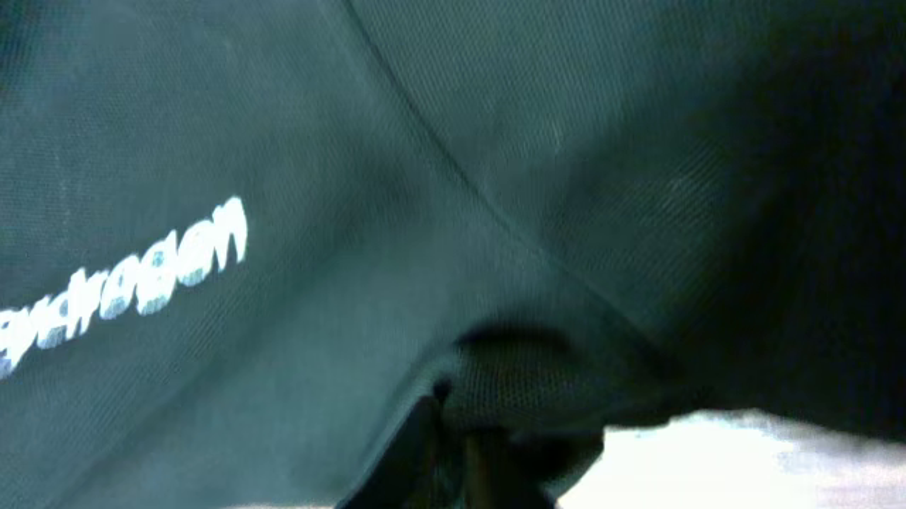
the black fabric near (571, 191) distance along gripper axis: 0.9 in
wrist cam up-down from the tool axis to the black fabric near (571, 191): Up: 1.7 in
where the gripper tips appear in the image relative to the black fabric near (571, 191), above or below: Below
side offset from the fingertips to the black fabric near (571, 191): Right: 1.0 in
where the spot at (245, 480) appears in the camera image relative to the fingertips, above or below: Below
